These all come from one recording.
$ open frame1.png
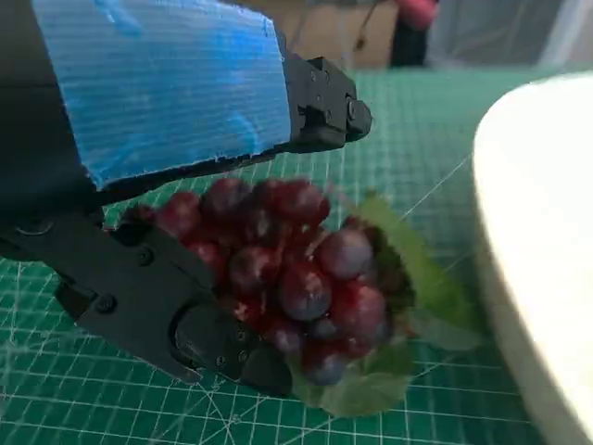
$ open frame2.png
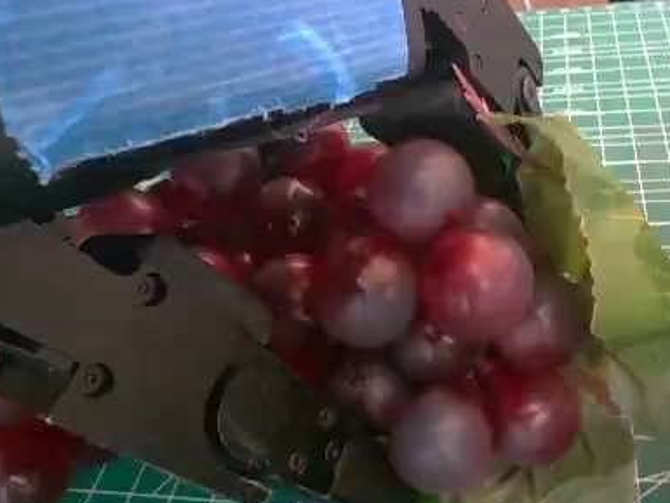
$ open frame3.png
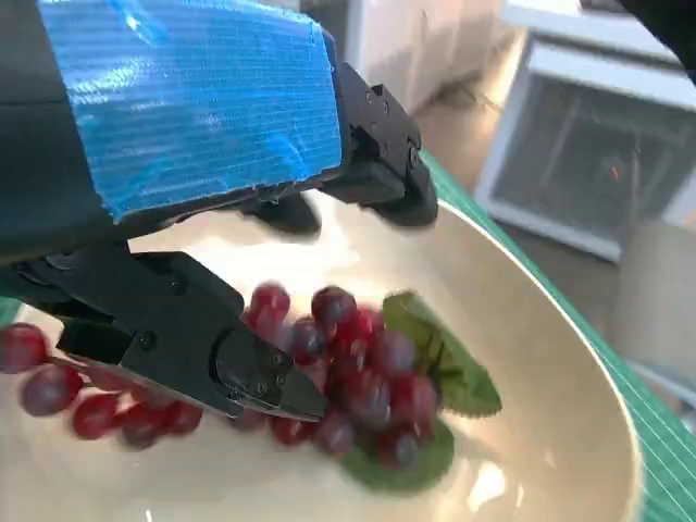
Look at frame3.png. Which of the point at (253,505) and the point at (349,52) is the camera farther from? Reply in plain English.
Out of the point at (253,505) and the point at (349,52), the one further from the camera is the point at (349,52).
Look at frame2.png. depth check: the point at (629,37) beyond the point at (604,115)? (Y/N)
Y
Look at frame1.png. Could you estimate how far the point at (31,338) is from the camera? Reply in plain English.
The picture puts the point at (31,338) at a depth of 18.0 cm.
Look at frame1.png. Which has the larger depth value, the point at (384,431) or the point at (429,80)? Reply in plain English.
Comparing the point at (429,80) and the point at (384,431), the more distant object is the point at (429,80).
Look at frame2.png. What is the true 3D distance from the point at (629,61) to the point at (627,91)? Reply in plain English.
The estimated distance from the point at (627,91) to the point at (629,61) is 2.5 cm.
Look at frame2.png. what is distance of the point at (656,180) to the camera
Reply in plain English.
The estimated depth of the point at (656,180) from the camera is 20.5 cm.
